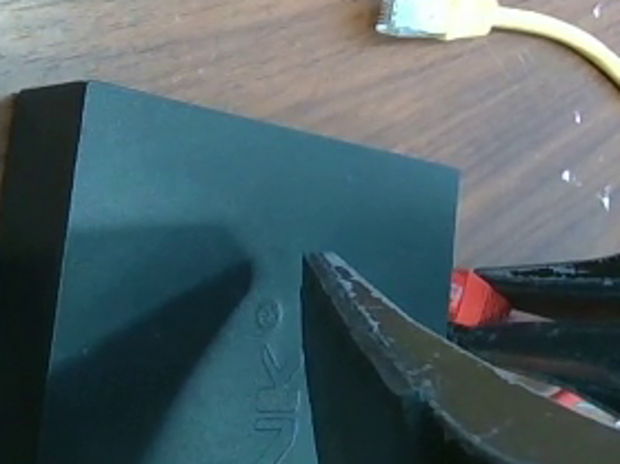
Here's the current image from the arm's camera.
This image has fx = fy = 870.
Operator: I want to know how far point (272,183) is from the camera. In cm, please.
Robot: 16 centimetres.
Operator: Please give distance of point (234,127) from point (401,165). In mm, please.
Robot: 46 millimetres.
